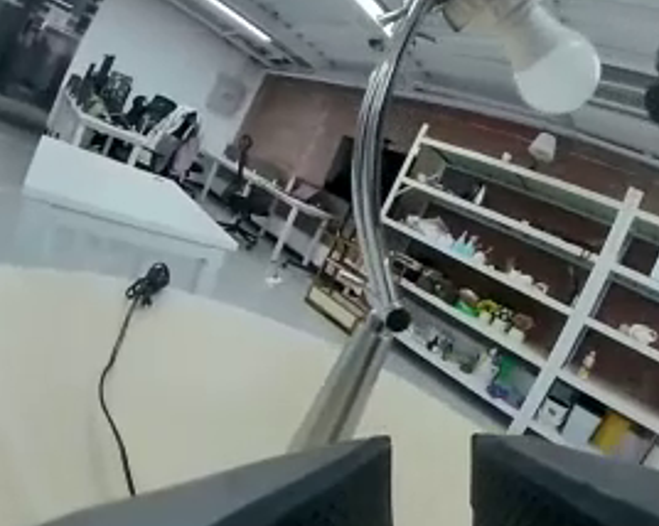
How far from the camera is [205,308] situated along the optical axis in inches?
27.79

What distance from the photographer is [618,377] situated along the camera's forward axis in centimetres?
240.7

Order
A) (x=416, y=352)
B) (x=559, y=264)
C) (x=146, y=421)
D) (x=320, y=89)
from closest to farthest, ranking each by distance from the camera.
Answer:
1. (x=146, y=421)
2. (x=559, y=264)
3. (x=416, y=352)
4. (x=320, y=89)

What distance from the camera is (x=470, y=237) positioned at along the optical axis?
3.116 meters

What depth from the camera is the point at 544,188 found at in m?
2.705

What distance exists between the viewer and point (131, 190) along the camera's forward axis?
1274mm

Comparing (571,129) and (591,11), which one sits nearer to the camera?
(591,11)

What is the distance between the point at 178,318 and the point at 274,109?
6.460 m

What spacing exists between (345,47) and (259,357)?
5.533 m

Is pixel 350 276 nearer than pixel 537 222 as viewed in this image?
No

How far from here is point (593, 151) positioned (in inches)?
112.56

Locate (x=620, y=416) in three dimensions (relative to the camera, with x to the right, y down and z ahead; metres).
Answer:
(2.096, 1.190, 2.070)

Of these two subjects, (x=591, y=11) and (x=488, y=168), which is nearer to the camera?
(x=591, y=11)

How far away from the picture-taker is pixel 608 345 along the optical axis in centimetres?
250.6

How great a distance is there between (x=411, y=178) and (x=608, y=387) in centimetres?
272.8

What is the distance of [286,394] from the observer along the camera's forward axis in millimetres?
547

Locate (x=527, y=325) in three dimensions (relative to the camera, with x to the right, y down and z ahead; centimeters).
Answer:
(164.3, 54.5, 278.8)

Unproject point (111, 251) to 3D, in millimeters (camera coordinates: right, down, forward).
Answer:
(-599, -29, 1004)

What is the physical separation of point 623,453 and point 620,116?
2.815 meters

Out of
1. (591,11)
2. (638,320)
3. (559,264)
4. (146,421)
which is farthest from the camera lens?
(559,264)

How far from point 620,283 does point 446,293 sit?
1.568 meters

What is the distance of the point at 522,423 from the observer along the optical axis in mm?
2350

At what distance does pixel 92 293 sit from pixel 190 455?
0.344m
